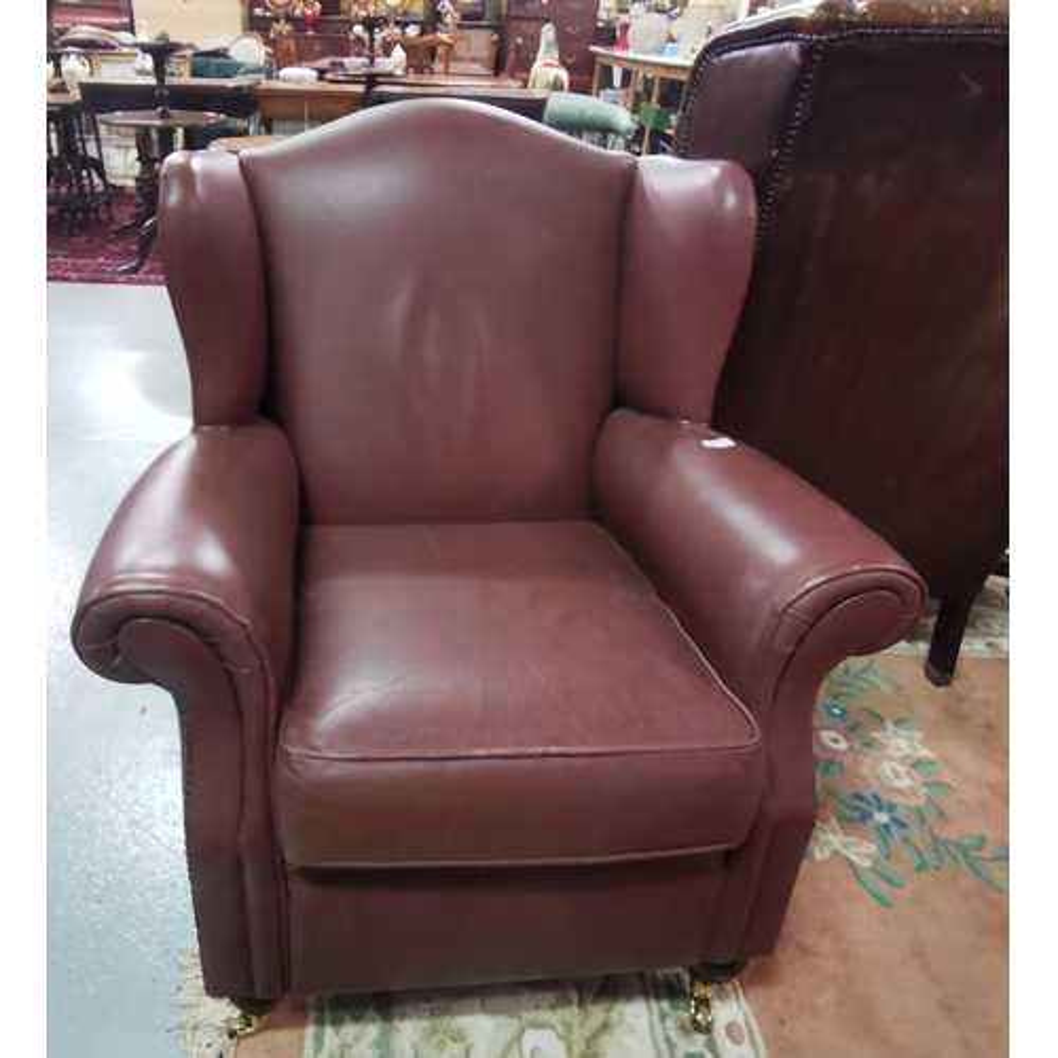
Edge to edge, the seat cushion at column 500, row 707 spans 0.51m.
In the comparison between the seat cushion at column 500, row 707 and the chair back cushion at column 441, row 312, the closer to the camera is the seat cushion.
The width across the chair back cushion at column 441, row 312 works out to 0.58m.
